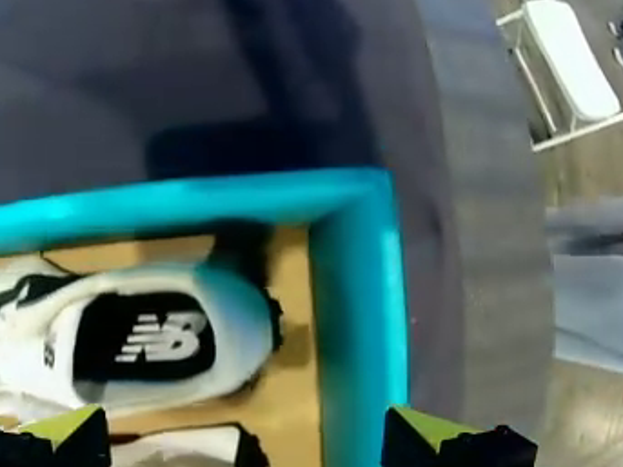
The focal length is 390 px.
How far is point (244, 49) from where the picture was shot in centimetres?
29.6

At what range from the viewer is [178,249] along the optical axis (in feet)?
0.877

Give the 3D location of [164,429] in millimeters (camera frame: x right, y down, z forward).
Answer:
(-109, 151, 251)

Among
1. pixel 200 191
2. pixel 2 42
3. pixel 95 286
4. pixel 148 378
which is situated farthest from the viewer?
pixel 2 42

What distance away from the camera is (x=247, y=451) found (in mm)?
257

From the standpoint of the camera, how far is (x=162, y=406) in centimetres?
17.5

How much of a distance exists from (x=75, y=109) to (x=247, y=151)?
0.151m

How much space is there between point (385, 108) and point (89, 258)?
0.270 m

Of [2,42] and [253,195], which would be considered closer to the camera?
[253,195]

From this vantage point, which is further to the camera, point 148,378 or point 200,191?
point 148,378

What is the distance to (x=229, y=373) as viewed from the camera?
0.501ft

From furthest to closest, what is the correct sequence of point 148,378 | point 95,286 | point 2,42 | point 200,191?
point 2,42, point 148,378, point 95,286, point 200,191

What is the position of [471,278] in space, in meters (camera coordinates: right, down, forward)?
(0.143, 0.037, 0.320)

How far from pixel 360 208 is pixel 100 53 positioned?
10.41 inches

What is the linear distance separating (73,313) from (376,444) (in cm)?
15.9

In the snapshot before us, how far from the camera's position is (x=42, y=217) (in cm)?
12.9

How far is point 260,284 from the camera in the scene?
276mm

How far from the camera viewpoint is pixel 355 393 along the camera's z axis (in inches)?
7.74

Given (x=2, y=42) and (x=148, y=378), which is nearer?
(x=148, y=378)

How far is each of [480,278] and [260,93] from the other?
24.6 cm

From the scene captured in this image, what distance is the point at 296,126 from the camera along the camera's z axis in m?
0.298

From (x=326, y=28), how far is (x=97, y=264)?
27.9 cm

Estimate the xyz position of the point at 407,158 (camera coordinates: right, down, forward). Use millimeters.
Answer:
(82, -63, 316)
